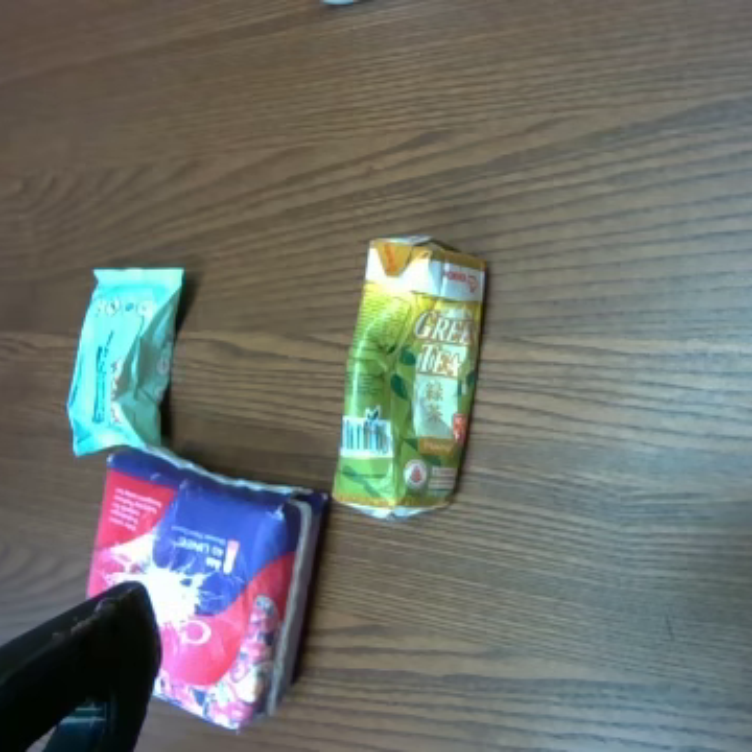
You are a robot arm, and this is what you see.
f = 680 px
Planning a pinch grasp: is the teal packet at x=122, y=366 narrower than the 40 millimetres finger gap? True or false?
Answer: false
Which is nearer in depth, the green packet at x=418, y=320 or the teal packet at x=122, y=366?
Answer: green packet
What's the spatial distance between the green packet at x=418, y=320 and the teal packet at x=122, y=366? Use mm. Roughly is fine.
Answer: 220
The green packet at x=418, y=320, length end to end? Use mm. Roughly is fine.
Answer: 133
